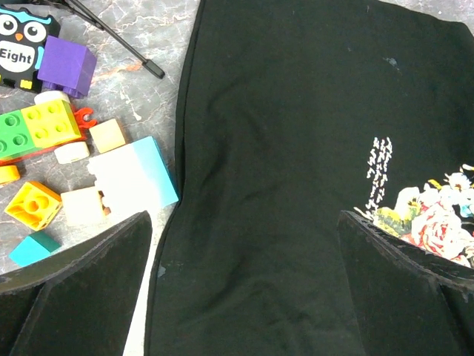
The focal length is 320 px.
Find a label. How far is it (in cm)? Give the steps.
Pixel: (13, 55)
Opposite edges: (11, 71), (18, 44)
Size in the image = √((18 − 11)² + (71 − 44)²) = 28 px
Real size ≈ 2.4 cm
Distance = focal length × real size / size in the image = 320 × 2.4 / 28 = 27.4 cm
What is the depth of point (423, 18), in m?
0.357
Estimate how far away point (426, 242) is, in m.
0.375
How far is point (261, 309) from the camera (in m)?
0.336
